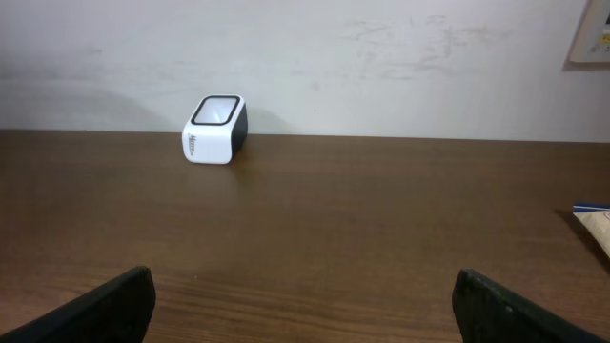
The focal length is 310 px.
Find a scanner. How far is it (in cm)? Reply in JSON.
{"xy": [214, 131], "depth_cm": 51.9}
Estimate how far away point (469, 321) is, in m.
0.09
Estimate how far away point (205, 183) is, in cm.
48.9
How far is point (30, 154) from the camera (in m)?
0.61
